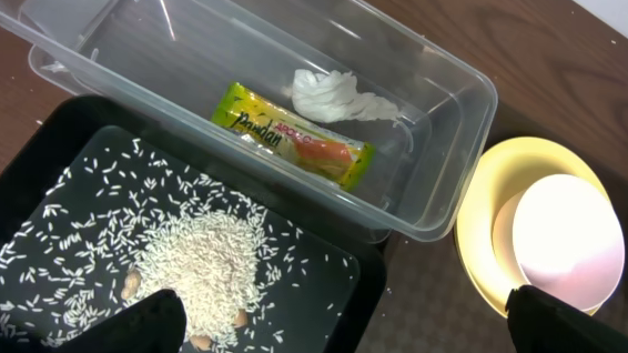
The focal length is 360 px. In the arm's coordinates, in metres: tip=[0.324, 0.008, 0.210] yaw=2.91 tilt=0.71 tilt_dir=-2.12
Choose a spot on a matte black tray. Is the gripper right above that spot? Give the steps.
Matte black tray: at (90, 127)
Spot straight below the gripper: (274, 272)
Offset right in the image ≈ -0.149 m
Offset up in the image ≈ 0.112 m
Image right, in the arm's axes = (cos(yaw), sin(yaw)) = (cos(2.91), sin(2.91)) = (-0.973, 0.230)
Image up, in the arm's axes = (-sin(yaw), cos(yaw)) = (-0.230, -0.973)
Move = offset right · image right + offset up · image up = -0.149 · (-0.973, 0.230) + 0.112 · (-0.230, -0.973) = (0.119, -0.143) m
New position = tip + move = (0.324, 0.008) + (0.119, -0.143) = (0.443, -0.135) m
Distance to move = √(0.119² + (-0.143)²) = 0.186 m
Lined up (within 0.02 m)? 0.186 ≥ 0.02, so no
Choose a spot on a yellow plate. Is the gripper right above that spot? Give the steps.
Yellow plate: at (526, 158)
Spot straight below the gripper: (274, 272)
Offset right in the image ≈ 0.250 m
Offset up in the image ≈ 0.113 m
Image right, in the arm's axes = (cos(yaw), sin(yaw)) = (cos(2.91), sin(2.91)) = (-0.973, 0.230)
Image up, in the arm's axes = (-sin(yaw), cos(yaw)) = (-0.230, -0.973)
Move = offset right · image right + offset up · image up = 0.250 · (-0.973, 0.230) + 0.113 · (-0.230, -0.973) = (-0.269, -0.052) m
New position = tip + move = (0.324, 0.008) + (-0.269, -0.052) = (0.055, -0.044) m
Distance to move = √((-0.269)² + (-0.052)²) = 0.274 m
Lined up (within 0.02 m)? 0.274 ≥ 0.02, so no
